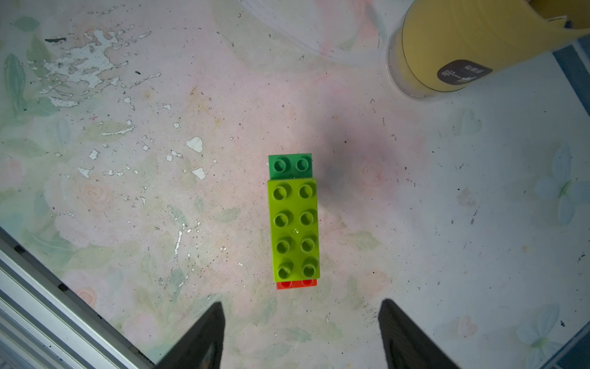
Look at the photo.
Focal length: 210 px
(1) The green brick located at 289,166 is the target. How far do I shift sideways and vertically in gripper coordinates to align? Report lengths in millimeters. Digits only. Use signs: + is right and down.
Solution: [-7, -34]
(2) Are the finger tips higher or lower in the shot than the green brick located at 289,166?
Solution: lower
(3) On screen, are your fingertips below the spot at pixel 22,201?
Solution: yes
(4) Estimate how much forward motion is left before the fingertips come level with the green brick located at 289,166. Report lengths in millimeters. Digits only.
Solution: 82
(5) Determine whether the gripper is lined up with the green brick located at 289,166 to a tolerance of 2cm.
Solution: no
